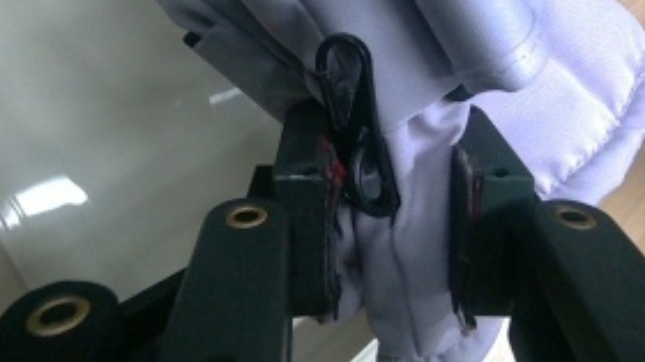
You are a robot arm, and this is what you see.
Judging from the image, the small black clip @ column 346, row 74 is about three centimetres long.
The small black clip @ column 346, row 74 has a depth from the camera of nine centimetres.
